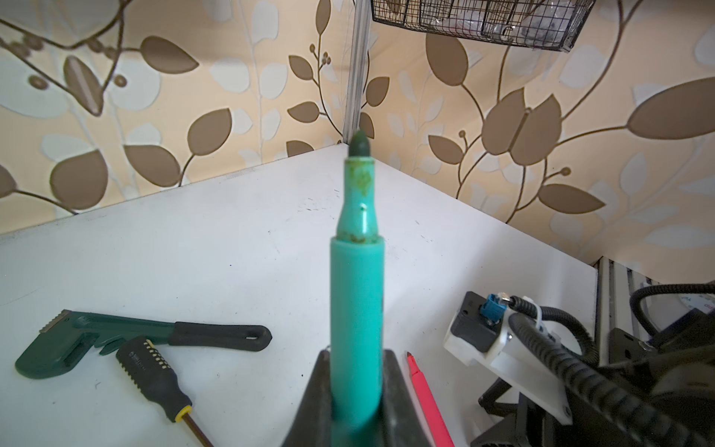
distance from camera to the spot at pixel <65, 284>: 314 mm
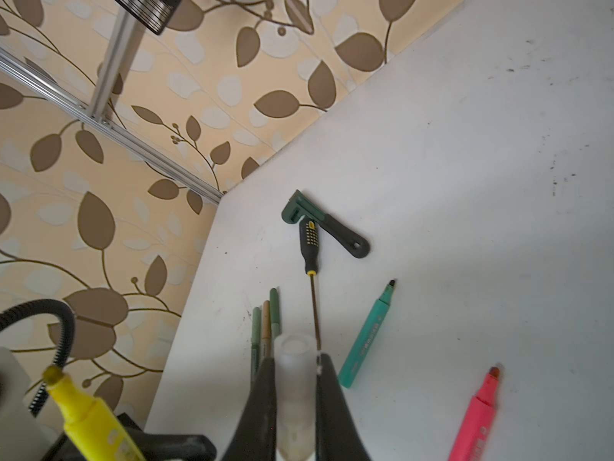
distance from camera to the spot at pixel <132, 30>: 509 mm
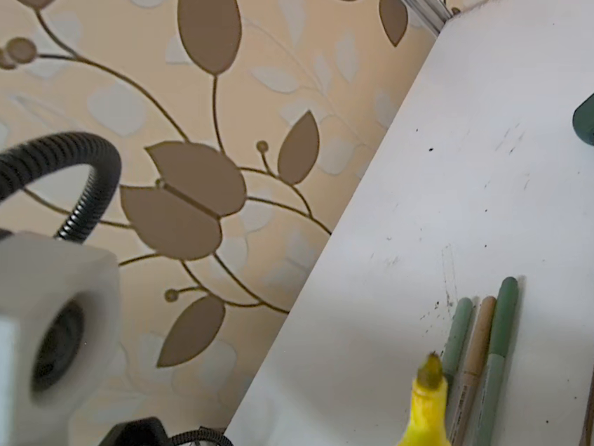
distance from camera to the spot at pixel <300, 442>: 495 mm
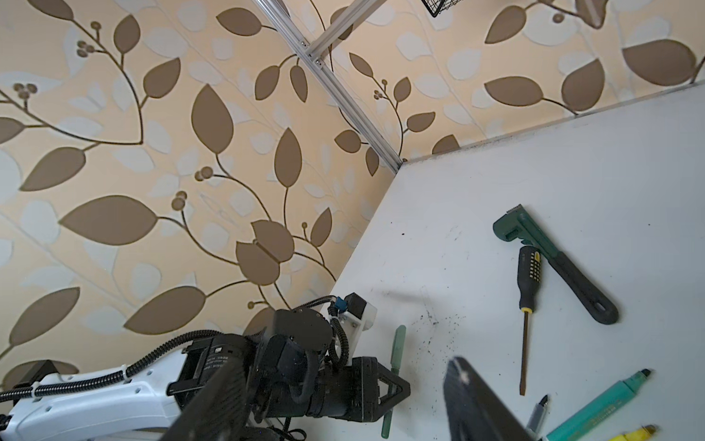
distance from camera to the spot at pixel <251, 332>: 776 mm
